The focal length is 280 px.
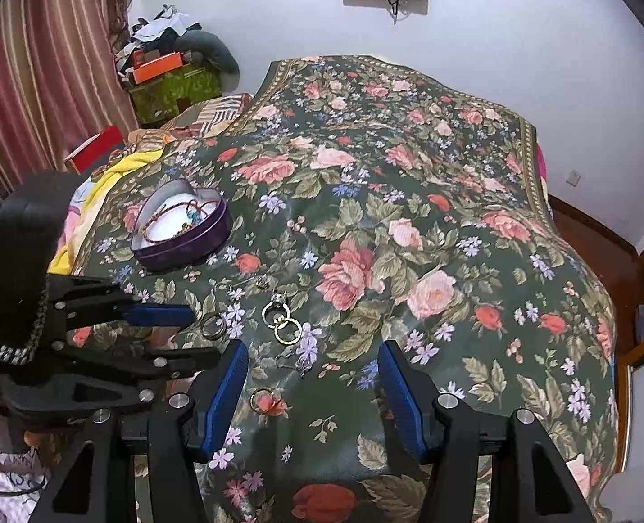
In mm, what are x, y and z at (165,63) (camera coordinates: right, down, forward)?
(-819, -1094, 1035)

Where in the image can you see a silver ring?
[212,326]

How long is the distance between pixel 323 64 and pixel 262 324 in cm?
71.5

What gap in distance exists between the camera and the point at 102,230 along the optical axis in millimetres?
275

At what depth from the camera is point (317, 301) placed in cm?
20.9

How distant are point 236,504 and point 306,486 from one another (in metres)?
0.05

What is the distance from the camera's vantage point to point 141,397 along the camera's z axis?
98mm

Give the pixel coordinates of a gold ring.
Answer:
(265,400)

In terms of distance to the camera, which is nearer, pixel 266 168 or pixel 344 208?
pixel 344 208

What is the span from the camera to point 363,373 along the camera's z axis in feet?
0.48

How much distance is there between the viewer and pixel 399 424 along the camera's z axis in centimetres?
8.0

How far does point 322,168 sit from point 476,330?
221 mm

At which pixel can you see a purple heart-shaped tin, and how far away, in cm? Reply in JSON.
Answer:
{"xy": [211, 238], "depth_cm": 23.4}

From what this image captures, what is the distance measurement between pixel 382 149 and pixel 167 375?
15.48 inches

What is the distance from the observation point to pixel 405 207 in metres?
0.24

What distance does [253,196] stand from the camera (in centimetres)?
26.2

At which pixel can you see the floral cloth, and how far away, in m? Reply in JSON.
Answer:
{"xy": [409, 206], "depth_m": 0.244}

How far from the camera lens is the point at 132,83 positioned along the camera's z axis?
3.624ft

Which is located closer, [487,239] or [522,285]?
[522,285]

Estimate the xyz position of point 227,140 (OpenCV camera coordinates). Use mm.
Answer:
(-140, -184, 373)
